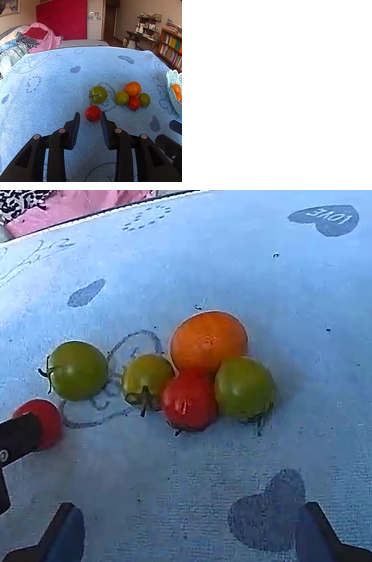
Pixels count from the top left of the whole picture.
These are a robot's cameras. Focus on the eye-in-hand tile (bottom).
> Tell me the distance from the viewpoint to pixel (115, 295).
32.3 cm
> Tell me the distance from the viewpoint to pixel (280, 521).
15.3 cm
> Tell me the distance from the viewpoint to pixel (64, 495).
19.2 cm
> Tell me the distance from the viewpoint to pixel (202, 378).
19.8 cm
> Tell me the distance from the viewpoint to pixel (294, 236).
31.9 cm
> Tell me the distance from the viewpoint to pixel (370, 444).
16.5 cm
